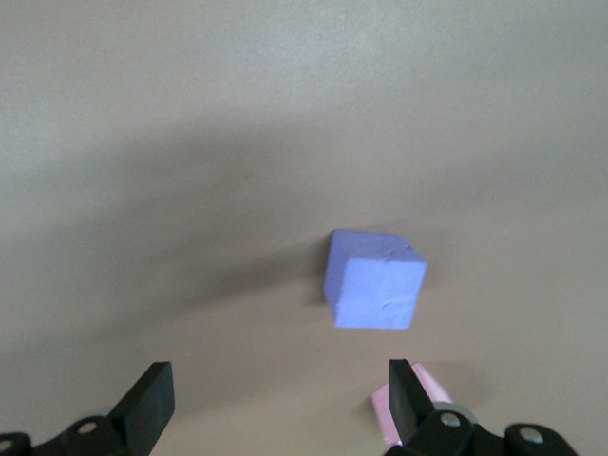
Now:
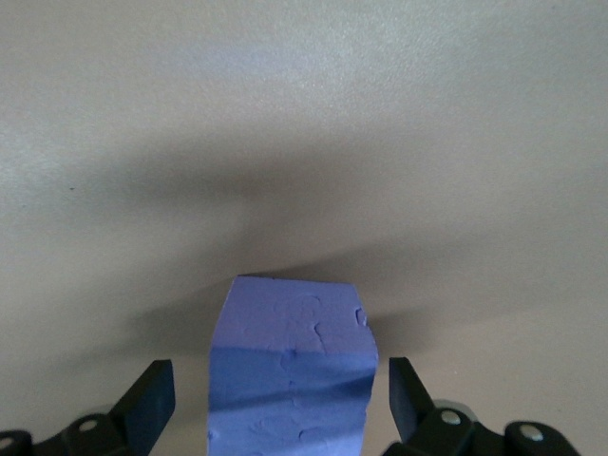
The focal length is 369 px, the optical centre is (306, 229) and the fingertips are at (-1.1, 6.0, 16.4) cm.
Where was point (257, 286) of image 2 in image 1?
[350, 235]
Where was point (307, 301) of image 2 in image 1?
[381, 242]
